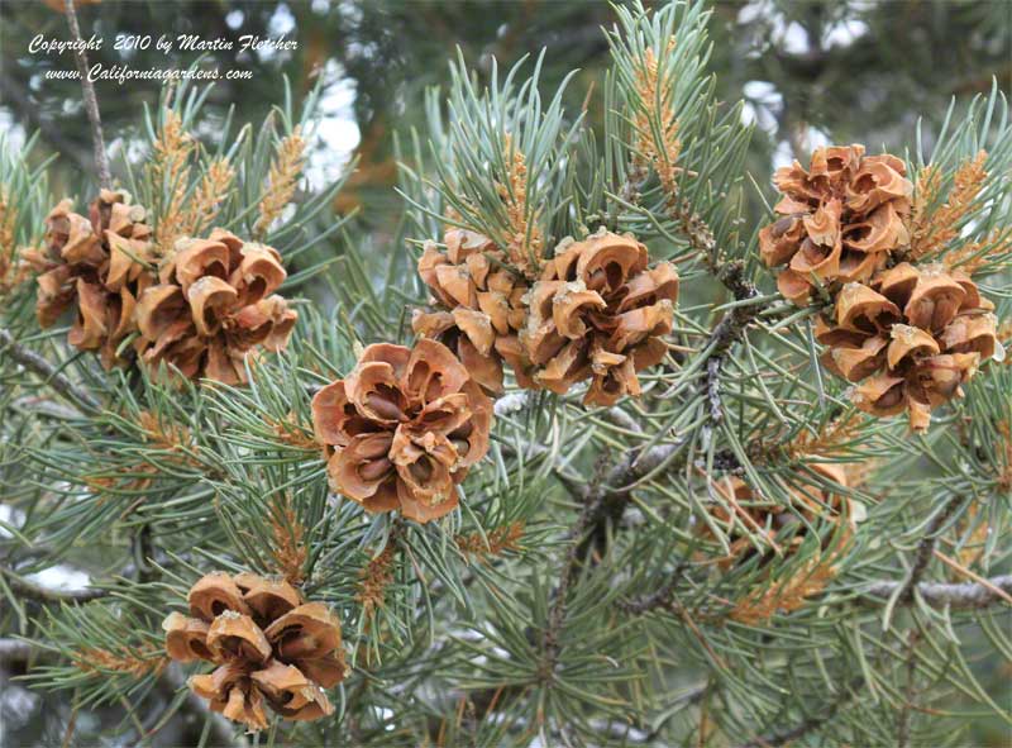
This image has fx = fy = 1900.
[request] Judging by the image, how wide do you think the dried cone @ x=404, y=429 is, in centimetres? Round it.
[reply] 6 centimetres
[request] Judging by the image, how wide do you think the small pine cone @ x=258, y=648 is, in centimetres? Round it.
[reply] 6 centimetres
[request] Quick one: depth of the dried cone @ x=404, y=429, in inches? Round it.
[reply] 26 inches
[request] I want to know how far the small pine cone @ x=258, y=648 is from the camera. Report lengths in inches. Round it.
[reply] 27 inches
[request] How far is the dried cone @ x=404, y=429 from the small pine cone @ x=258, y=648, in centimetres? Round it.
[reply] 10 centimetres
